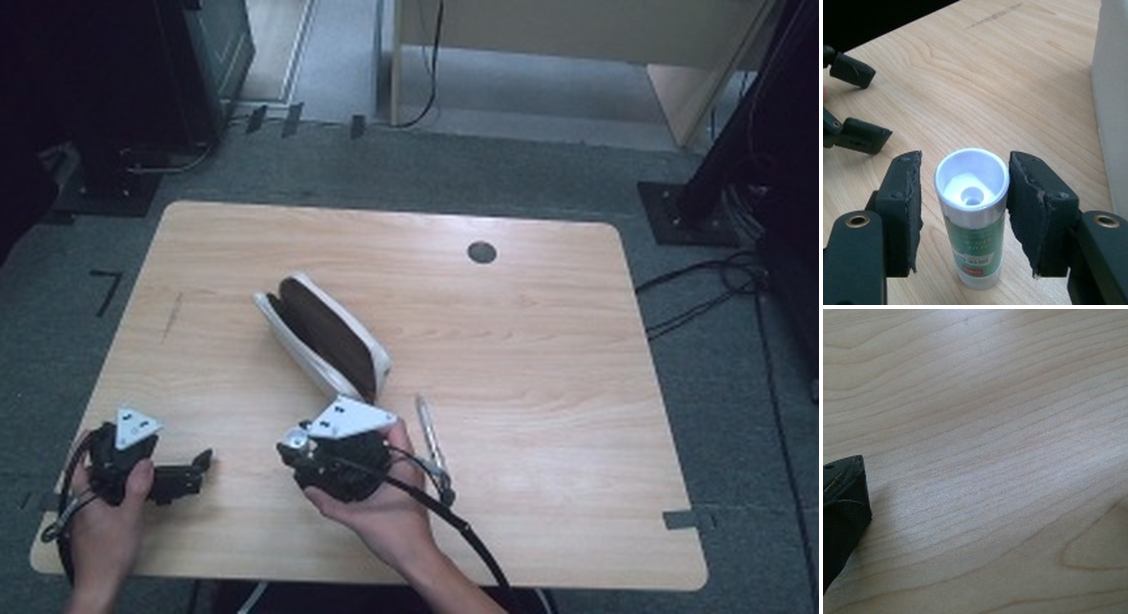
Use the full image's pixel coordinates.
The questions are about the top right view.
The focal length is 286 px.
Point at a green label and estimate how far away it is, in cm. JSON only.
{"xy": [972, 239], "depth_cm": 9.5}
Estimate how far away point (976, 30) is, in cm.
34.2
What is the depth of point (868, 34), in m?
0.662
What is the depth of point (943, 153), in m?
0.229
